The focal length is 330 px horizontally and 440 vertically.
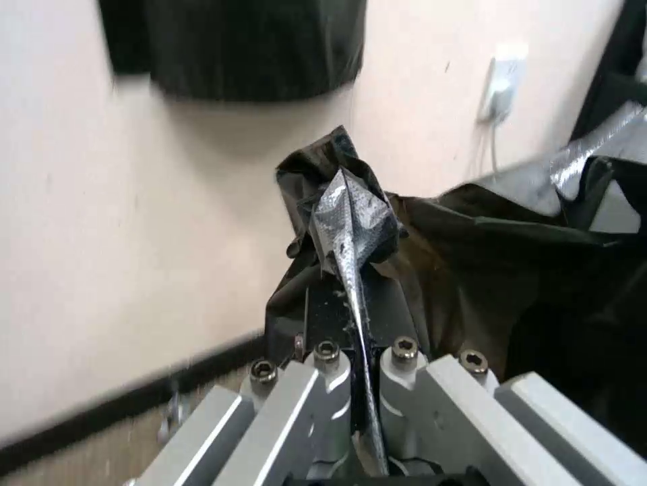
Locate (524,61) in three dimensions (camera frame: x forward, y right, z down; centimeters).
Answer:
(65.8, 40.8, -28.0)

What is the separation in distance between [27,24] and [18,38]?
0.013 m

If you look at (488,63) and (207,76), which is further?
(488,63)

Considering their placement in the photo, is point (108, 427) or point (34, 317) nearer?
point (34, 317)

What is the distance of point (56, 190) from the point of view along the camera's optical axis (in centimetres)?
36.0

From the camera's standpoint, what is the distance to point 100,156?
0.366 meters

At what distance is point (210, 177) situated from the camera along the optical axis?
1.436 ft

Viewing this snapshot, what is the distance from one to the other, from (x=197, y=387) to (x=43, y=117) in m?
0.383

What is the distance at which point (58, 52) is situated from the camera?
0.313 m

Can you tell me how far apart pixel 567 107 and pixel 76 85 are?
99.5 centimetres

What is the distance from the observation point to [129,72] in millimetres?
344

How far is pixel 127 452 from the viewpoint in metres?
0.512

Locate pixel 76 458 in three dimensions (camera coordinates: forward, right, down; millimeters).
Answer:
(500, -381, 247)

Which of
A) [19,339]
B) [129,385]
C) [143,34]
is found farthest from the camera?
[129,385]

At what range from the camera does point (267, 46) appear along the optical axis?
315mm

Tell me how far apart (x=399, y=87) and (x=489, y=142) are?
30.3cm

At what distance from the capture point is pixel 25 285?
0.384 metres

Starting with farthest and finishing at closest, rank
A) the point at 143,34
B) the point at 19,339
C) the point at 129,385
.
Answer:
1. the point at 129,385
2. the point at 19,339
3. the point at 143,34

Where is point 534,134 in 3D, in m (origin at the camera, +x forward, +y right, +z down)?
(0.789, 0.514, -0.201)

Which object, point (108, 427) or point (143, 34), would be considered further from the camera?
point (108, 427)

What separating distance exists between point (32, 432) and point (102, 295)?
19.8cm

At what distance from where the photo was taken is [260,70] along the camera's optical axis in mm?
325

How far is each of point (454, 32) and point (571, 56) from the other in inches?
15.48
